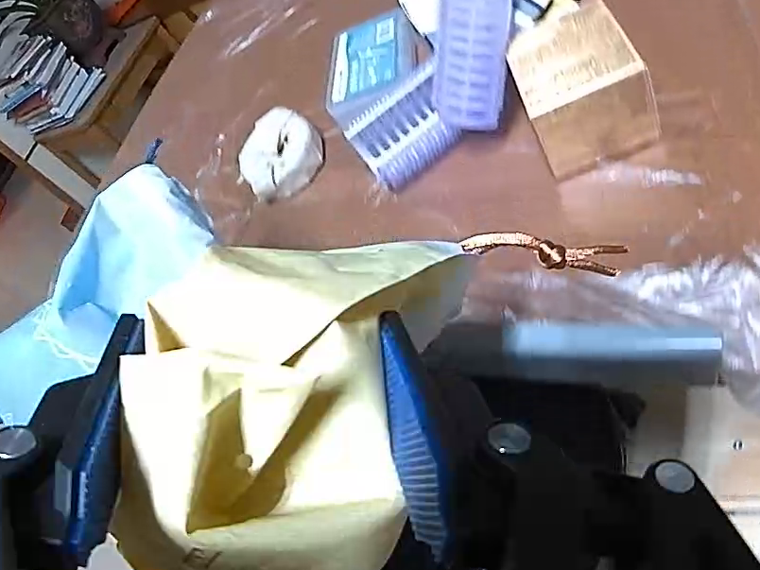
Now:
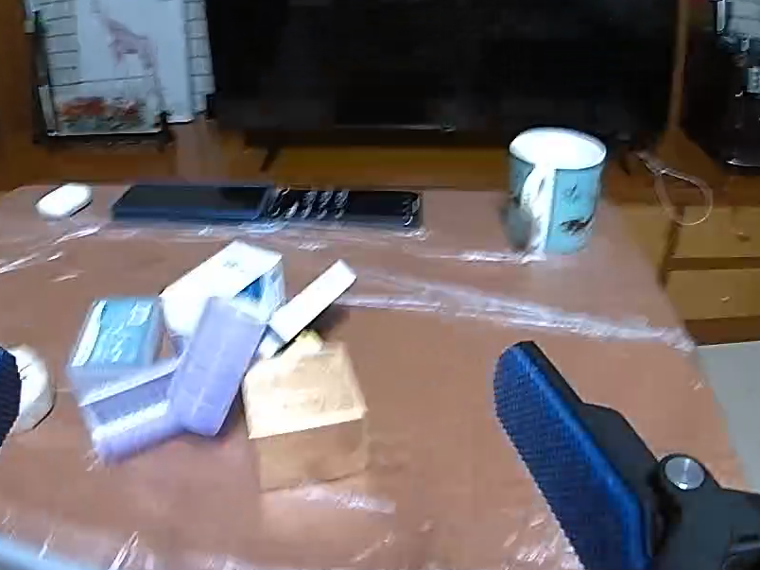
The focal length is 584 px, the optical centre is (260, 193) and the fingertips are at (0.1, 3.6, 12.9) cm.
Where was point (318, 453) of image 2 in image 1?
[606, 122]
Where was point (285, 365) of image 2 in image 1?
[546, 31]
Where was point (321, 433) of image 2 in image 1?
[603, 96]
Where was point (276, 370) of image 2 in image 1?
[539, 39]
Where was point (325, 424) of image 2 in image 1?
[606, 85]
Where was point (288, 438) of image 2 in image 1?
[571, 109]
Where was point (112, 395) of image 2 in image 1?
[379, 117]
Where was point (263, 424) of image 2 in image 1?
[540, 101]
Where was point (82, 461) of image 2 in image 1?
[367, 199]
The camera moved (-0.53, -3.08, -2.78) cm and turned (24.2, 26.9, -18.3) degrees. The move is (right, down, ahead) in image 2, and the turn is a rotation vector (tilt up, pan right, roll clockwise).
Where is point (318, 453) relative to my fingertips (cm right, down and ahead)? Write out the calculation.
In image 1: (606, 122)
Lens distortion: too large to triangulate
Estimated depth ≈ 27.7 cm
Right of the camera ≈ 2.9 cm
Down from the camera ≈ 13.3 cm
From the fingertips = (right, down, depth) - fingertips = (2.9, 13.3, 27.7) - (0.1, 3.6, 12.9) = (2.8, 9.7, 14.8) cm
If I closed now, would that point be between the fingertips? no
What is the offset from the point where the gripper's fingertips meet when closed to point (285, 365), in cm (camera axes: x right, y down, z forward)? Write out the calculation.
In image 1: (546, 31)
Lens distortion: too large to triangulate
Estimated depth ≈ 31.0 cm
Right of the camera ≈ 1.3 cm
Down from the camera ≈ 9.4 cm
From the fingertips = (right, down, depth) - fingertips = (1.3, 9.4, 31.0) - (0.1, 3.6, 12.9) = (1.2, 5.8, 18.1) cm
If I closed now, would that point be between the fingertips? no
